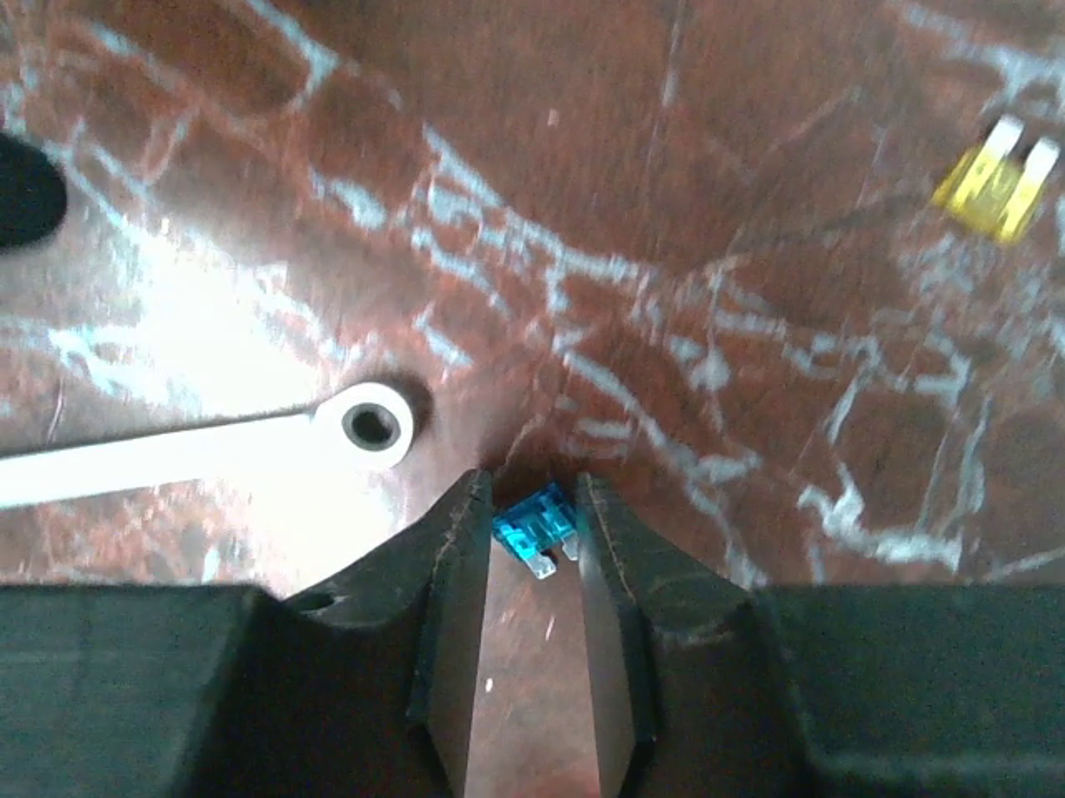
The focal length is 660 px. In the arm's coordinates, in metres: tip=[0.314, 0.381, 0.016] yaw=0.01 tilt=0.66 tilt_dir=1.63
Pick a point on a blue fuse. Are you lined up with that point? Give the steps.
Blue fuse: pixel (541, 522)
Going straight down, the gripper lands at: (513, 478)
Offset right in the image ~ 0.007 m
Offset up in the image ~ -0.009 m
Image right, in the arm's axes = (cos(yaw), sin(yaw)) = (cos(0.01), sin(0.01)) = (1.000, 0.010)
Image up, in the arm's axes = (-sin(yaw), cos(yaw)) = (-0.010, 1.000)
Move = offset right * image right + offset up * image up = 0.007 * (1.000, 0.010) + (-0.009) * (-0.010, 1.000) = (0.007, -0.009) m
New position = tip + move = (0.314, 0.381) + (0.007, -0.009) = (0.321, 0.372) m
Length of the move = sqrt(0.007**2 + (-0.009)**2) = 0.011 m
Lined up (within 0.02 m)? 0.011 < 0.02, so yes
